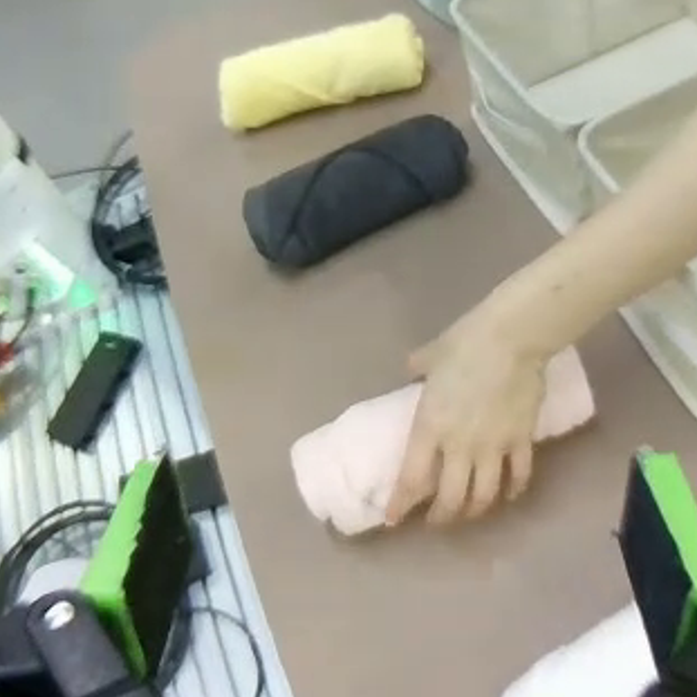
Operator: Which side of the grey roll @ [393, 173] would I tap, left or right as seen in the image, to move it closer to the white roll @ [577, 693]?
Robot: left
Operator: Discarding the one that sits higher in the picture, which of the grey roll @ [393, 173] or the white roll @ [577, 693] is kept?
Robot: the white roll
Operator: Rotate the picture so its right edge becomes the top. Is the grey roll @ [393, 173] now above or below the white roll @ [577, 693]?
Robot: below
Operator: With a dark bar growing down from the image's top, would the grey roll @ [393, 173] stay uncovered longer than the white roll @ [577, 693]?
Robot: no
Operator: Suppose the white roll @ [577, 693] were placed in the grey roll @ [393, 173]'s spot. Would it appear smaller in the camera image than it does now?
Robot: yes
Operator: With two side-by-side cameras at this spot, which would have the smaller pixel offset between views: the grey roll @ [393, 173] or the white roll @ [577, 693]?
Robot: the grey roll
